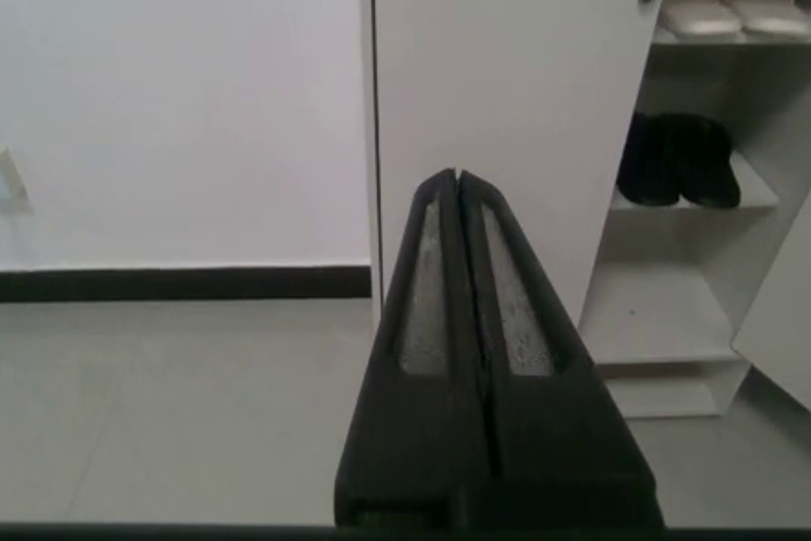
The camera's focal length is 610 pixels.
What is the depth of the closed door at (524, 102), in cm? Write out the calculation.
True size ≈ 22.1 cm
Opposite edges: (377, 102), (635, 102)
Size in pixels = 635 - 377 = 258 px
Depth = focal length · true size / size in pixels = 610 · 22.1 / 258 = 52.3 cm
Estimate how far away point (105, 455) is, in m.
0.786
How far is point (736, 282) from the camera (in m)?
0.759
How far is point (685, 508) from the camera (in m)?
0.744
